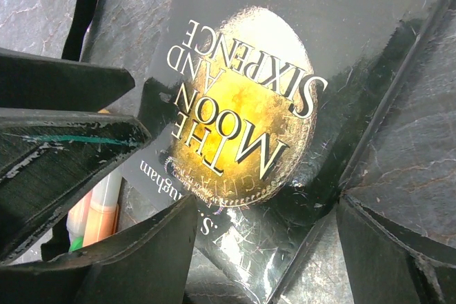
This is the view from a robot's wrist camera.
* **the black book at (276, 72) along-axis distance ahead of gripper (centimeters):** 4.9
